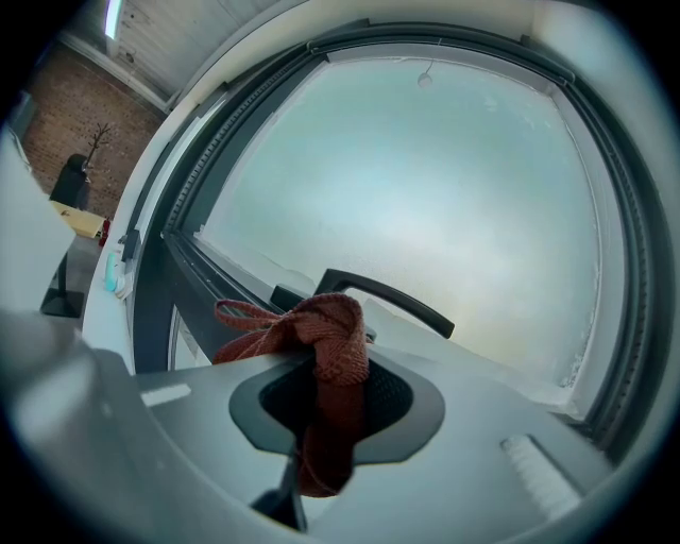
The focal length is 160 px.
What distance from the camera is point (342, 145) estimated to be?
233 millimetres

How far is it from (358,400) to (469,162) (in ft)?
0.96

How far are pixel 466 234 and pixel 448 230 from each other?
2.2cm

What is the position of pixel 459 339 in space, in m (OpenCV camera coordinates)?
(0.128, 0.078, 0.138)

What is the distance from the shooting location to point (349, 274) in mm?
151

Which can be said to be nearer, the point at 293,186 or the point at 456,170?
the point at 456,170

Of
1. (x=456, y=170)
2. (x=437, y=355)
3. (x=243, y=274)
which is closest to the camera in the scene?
(x=437, y=355)

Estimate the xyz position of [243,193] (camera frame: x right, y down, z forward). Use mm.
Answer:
(-201, -154, 296)

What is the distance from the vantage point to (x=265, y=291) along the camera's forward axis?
19.1 centimetres

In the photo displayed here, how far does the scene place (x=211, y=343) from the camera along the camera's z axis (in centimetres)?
14.5

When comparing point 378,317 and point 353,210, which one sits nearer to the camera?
point 378,317

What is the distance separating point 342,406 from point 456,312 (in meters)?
0.14

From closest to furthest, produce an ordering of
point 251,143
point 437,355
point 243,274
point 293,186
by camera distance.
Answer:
point 437,355 < point 243,274 < point 293,186 < point 251,143

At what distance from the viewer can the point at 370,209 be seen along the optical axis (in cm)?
19.6

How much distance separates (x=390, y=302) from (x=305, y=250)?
0.13 m

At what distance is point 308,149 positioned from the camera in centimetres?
25.8

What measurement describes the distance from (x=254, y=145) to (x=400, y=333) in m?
0.51

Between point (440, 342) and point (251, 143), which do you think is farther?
point (251, 143)

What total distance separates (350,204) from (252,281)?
172mm

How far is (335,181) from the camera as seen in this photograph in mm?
222

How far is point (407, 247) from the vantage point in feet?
0.57

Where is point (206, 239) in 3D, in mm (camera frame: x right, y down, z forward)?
(-311, -63, 315)

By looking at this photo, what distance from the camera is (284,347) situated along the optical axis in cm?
8.7
